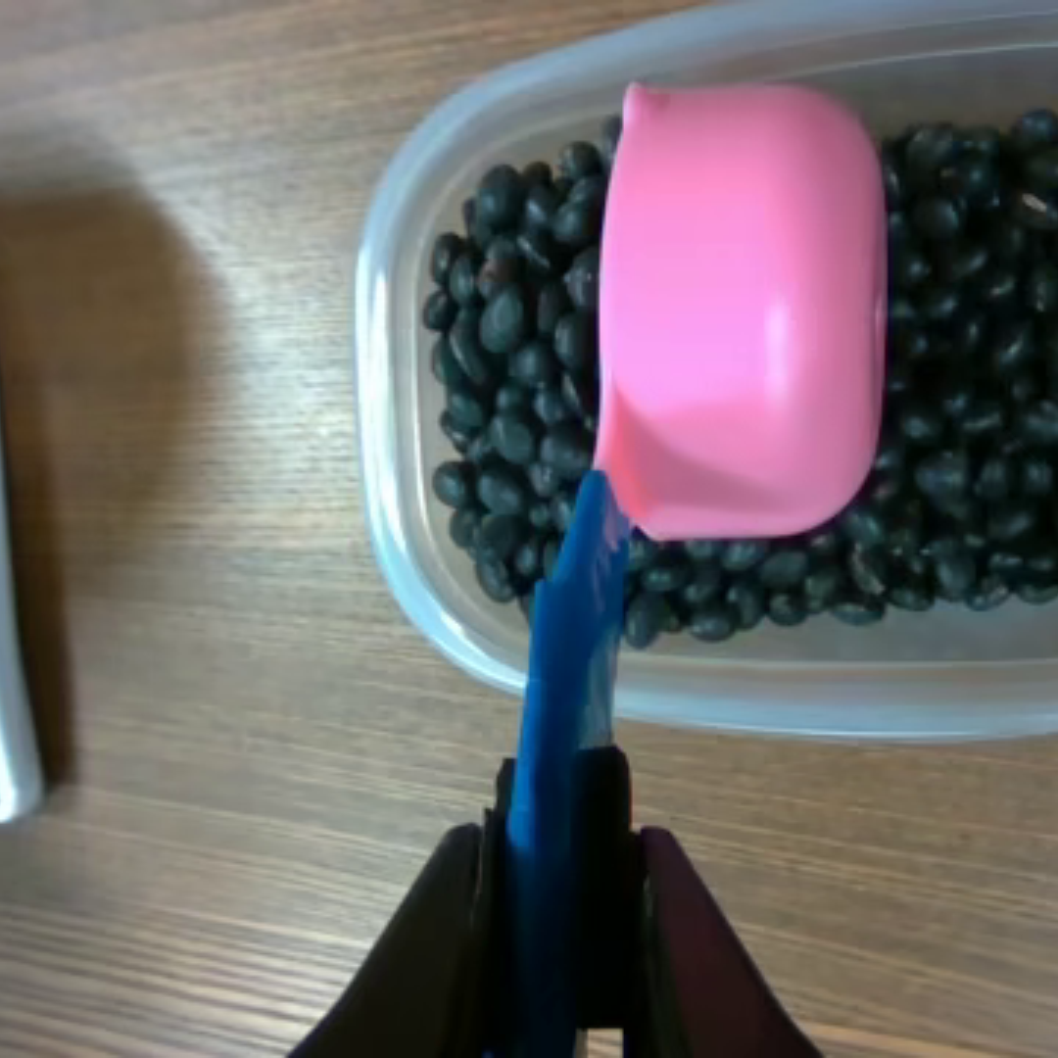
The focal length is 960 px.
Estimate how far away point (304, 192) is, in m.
0.265
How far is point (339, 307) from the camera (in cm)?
26.5
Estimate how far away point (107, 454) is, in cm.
29.8
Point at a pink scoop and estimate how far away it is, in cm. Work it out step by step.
Pixel: (742, 221)
Edges: (739, 537), (747, 88)
Apparent size = √((747 - 739)² + (537 - 88)²) = 449 px
Real size ≈ 6.7 cm
Depth = focal length × real size / apparent size = 960 × 6.7 / 449 = 14.3 cm
